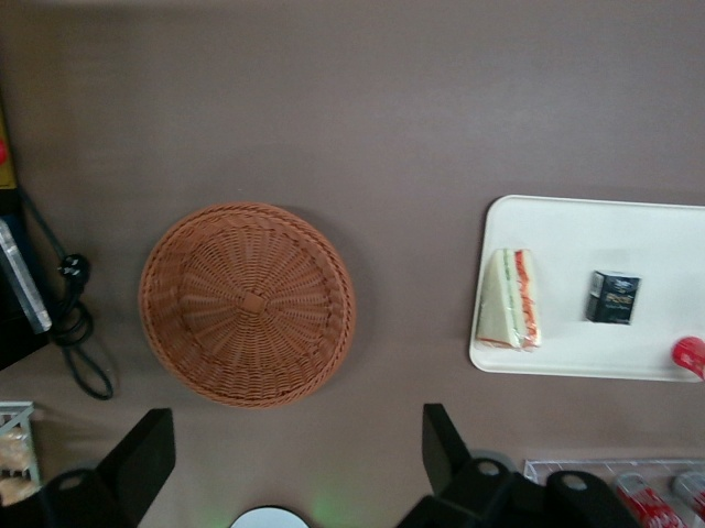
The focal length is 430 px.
Distance (the tray at x=594, y=237, the spot at x=219, y=317): 55.0cm
d(the spot at x=176, y=44, the spot at x=405, y=476): 72.1cm
the tray at x=594, y=237 depth from viewpoint: 60.3cm
distance from camera to the spot at x=405, y=476: 69.8cm
the spot at x=636, y=457 depth (from camera): 68.7cm
camera range to the spot at x=420, y=79: 55.6cm
